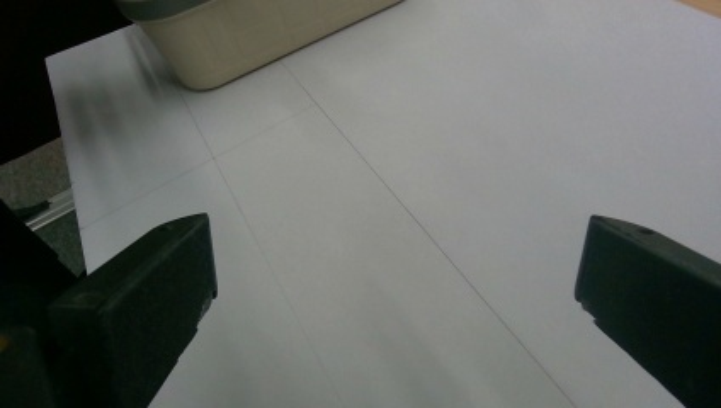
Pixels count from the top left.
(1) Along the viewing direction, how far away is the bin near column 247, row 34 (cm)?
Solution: 30 centimetres
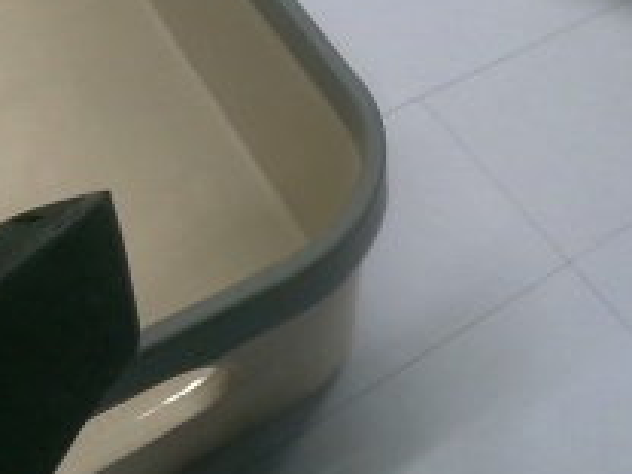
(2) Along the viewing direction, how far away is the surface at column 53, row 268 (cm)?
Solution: 8 centimetres
